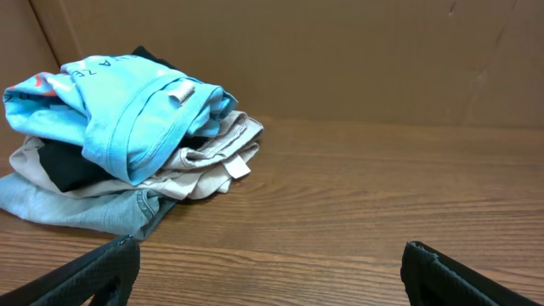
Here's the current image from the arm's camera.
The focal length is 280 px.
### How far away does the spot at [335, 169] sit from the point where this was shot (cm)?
44.3 centimeters.

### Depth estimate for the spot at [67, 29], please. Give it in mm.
558 millimeters.

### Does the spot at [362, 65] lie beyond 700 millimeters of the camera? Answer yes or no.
No.

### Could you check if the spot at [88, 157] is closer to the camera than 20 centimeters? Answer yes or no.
No.

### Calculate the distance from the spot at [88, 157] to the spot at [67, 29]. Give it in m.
0.451 meters.

